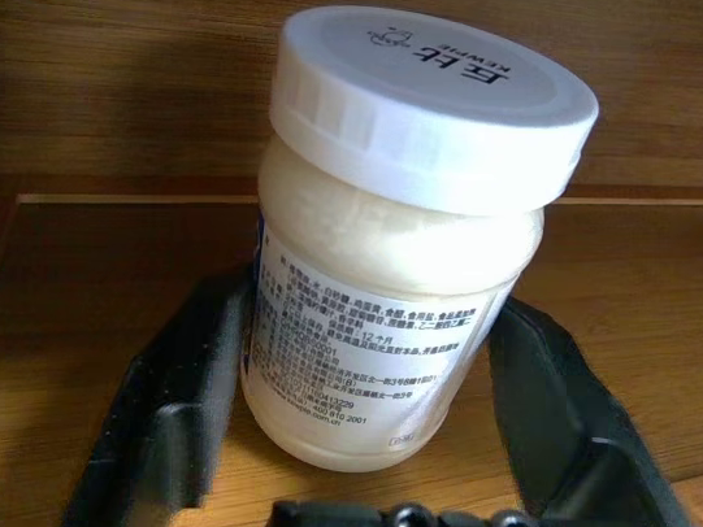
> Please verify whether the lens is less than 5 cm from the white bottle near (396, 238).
no
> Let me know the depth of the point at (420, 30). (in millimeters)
96 mm
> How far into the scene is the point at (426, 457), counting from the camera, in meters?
0.123 m
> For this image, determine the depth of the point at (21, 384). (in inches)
4.5 in
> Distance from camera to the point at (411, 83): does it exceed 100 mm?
no
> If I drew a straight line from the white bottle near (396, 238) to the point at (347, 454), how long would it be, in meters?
0.053 m
